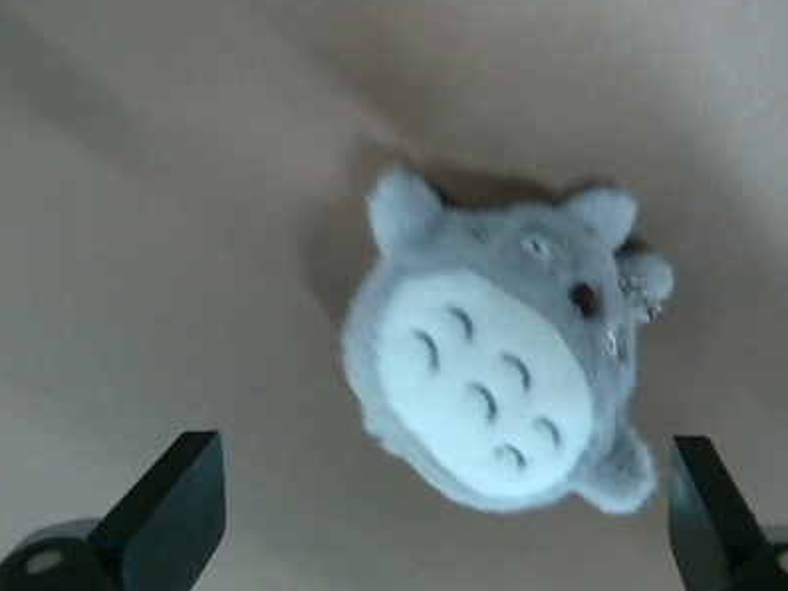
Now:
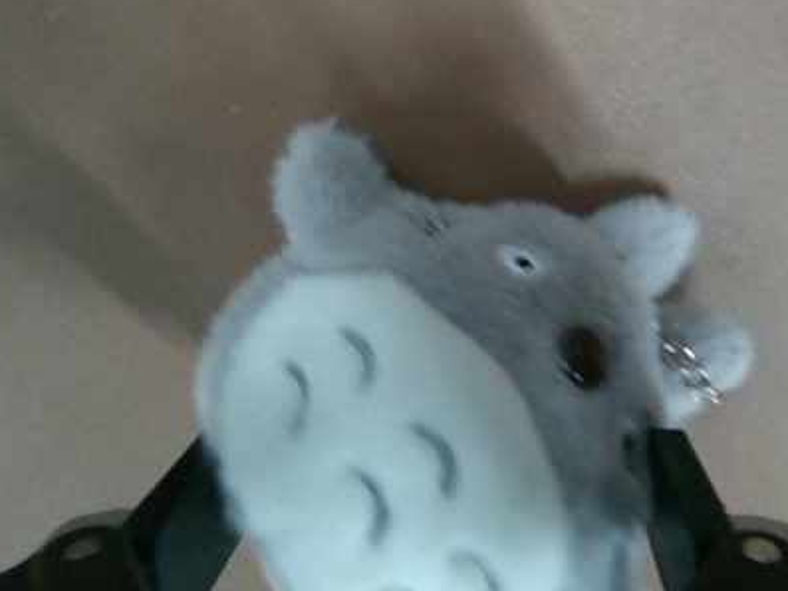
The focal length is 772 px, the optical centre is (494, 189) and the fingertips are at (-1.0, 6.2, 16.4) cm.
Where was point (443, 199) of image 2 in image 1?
[476, 209]
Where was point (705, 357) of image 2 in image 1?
[646, 285]
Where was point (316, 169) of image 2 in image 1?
[401, 206]
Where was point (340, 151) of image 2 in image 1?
[413, 191]
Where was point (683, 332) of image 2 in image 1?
[631, 271]
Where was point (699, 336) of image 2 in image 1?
[647, 272]
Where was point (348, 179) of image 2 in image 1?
[422, 209]
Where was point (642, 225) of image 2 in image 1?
[600, 207]
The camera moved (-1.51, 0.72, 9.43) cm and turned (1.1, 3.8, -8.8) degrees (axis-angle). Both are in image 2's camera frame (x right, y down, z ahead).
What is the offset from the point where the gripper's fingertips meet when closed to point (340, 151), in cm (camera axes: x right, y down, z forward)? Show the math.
In image 1: (413, 191)
Lens distortion: small
Without the rotation = (413, 191) rotated by (-1.1, -3.8, 8.8) degrees = (361, 189)
Disparity in y = 189 − 151 = 38 px
Pixels from centre = 189 − 189 = 0 px
Depth = (focal length × move down − pixels from centre × move ahead) / disparity = (772 × 0.72 − 0 × 9.43) / 38 = (555.84 − 0) / 38 = 555.84 / 38 = 14.6 cm
Right of the camera = (x − centre x) × depth / focal length = (340 − 494) × 14.6 / 772 = -2.9 cm
Down from the camera = (y − centre y) × depth / focal length = (151 − 189) × 14.6 / 772 = -0.7 cm
From the fingertips = (right, down, depth) − fingertips = (-2.9, -0.7, 14.6) − (-1.0, 6.2, 16.4) = (-1.9, -6.9, -1.8) cm
Between the fingers? no
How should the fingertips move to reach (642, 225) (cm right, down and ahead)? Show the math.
In image 1: (600, 207)
Lens distortion: small
Without the rotation = (600, 207) rotated by (-1.1, -3.8, 8.8) degrees = (543, 234)
Disparity in x = 543 − 642 = -99 px
Pixels from centre = 543 − 494 = 49 px
Depth = (focal length × move right − pixels from centre × move ahead) / disparity = (772 × (-1.51) − 49 × 9.43) / (-99) = (-1165.72 − 462.07) / (-99) = -1627.79 / (-99) = 16.4 cm
Right of the camera = (x − centre x) × depth / focal length = (642 − 494) × 16.4 / 772 = 3.1 cm
Down from the camera = (y − centre y) × depth / focal length = (225 − 189) × 16.4 / 772 = 0.8 cm
From the fingertips = (right, down, depth) − fingertips = (3.1, 0.8, 16.4) − (-1.0, 6.2, 16.4) = (4.1, -5.4, 0.0) cm
Between the fingers? no
